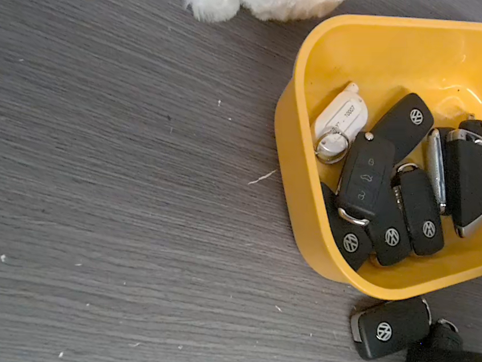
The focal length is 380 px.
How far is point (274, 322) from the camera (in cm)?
26.3
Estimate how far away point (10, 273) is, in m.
0.211
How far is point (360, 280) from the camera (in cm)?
21.6
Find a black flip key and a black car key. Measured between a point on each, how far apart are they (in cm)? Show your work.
Black flip key: at (406, 123), depth ≈ 30.4 cm
Black car key: at (391, 325), depth ≈ 27.7 cm
Difference across the image ≈ 14.5 cm
Depth difference = 30.4 - 27.7 = 2.7 cm
Straight-line distance = √(difference across the image² + depth difference²) = √(14.5² + 2.7²) = 14.7 cm
